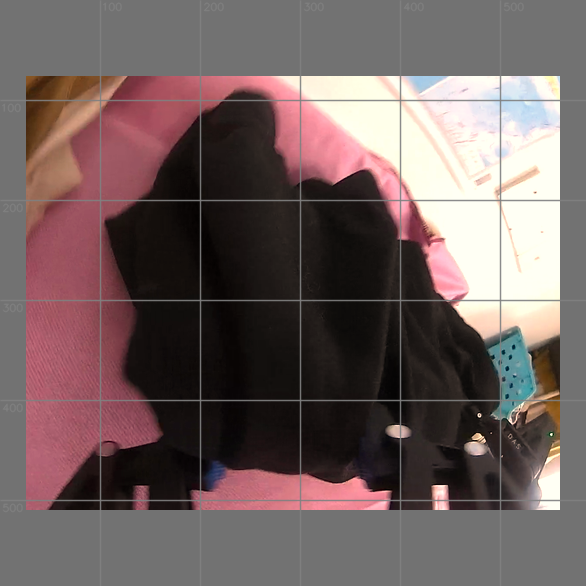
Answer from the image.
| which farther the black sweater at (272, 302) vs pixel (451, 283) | Pixel (451, 283). |
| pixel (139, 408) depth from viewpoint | 92 mm. |
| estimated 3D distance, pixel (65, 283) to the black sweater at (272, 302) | 94 mm. |
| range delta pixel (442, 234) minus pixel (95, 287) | 255 mm. |
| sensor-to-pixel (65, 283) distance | 87 mm. |
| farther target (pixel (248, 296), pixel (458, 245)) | Pixel (458, 245). |
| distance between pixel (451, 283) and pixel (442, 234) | 108 mm. |
